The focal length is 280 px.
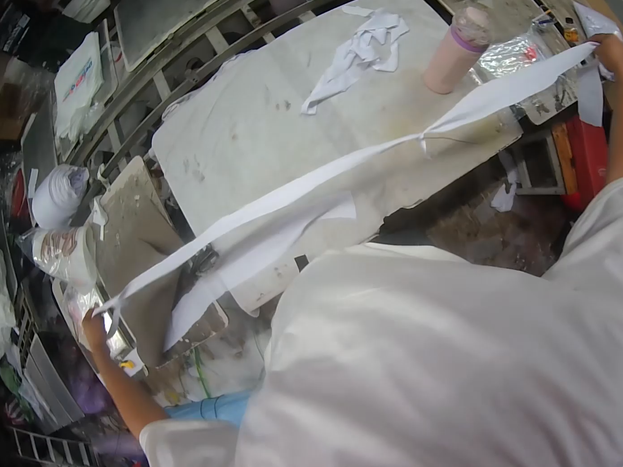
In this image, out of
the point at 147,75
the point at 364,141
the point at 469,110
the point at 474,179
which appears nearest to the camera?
the point at 469,110

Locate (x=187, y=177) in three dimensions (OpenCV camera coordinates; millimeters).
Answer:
(-323, -141, 656)

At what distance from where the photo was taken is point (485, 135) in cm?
54.3

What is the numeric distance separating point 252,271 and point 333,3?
0.765 meters

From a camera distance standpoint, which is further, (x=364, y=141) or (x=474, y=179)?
(x=474, y=179)

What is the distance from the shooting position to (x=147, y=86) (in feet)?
2.427

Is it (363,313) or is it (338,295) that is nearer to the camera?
(363,313)

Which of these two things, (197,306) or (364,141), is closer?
(364,141)

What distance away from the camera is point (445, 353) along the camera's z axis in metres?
0.189

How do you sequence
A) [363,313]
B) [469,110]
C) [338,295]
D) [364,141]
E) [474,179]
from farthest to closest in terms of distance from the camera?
[474,179] > [364,141] > [469,110] > [338,295] > [363,313]

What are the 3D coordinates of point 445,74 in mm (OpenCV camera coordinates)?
(268, -340, 463)

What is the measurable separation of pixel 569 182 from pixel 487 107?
0.927m

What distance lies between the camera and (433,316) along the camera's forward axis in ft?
0.751

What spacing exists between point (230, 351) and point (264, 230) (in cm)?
124.6

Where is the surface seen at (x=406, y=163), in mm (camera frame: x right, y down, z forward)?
(207, -157, 576)

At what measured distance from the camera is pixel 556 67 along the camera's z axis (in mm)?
272

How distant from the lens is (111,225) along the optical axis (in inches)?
27.86

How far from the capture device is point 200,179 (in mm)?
651

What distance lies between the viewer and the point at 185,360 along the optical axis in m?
1.594

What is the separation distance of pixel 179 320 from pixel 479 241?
1.427 meters

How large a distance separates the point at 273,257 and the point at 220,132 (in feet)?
1.101

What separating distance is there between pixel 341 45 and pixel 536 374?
70.5cm

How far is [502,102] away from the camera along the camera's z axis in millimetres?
336
